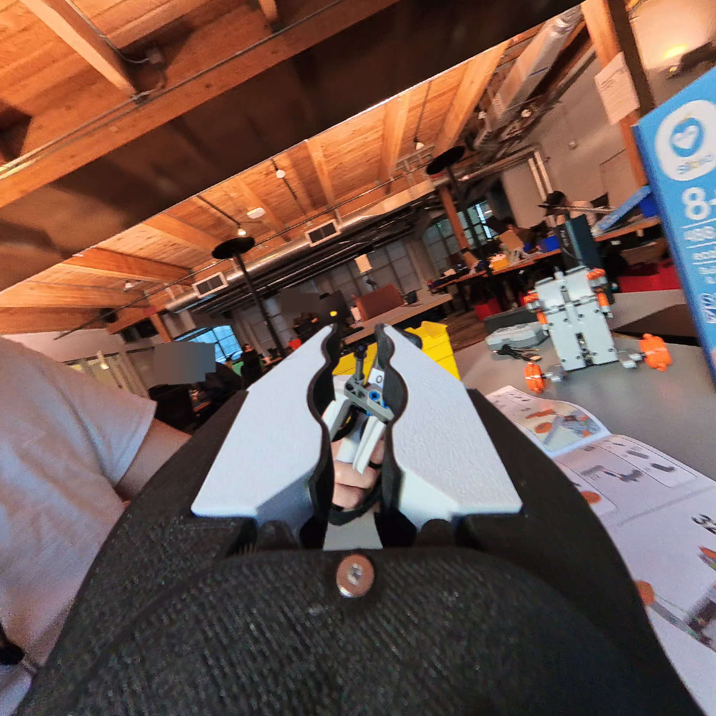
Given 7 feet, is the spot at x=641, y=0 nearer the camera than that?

no

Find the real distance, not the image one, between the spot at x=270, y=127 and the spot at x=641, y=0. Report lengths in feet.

15.9

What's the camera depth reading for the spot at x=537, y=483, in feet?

0.2

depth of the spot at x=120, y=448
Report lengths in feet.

1.2

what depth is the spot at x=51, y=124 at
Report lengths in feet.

8.7

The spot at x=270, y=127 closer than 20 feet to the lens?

yes

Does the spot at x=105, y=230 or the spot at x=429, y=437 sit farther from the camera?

spot at x=105, y=230

